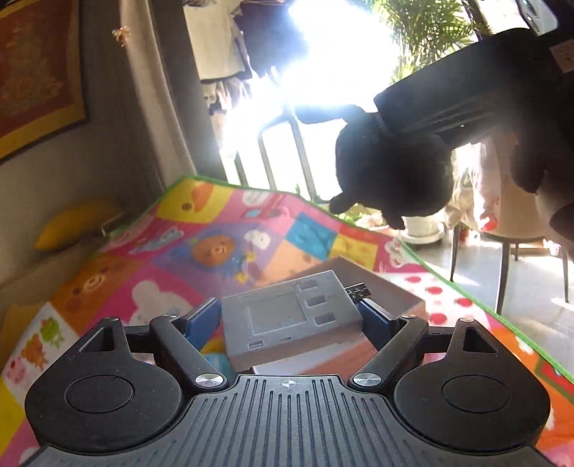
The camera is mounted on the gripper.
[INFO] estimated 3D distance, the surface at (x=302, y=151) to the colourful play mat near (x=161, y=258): 98.9 in
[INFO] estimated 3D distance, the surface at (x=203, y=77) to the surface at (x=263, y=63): 17.0 in
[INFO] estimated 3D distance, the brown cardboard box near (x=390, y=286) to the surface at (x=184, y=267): 13.4 in
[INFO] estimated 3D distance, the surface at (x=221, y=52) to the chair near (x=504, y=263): 79.0 in
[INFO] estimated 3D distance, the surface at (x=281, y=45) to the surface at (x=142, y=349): 81.5 in
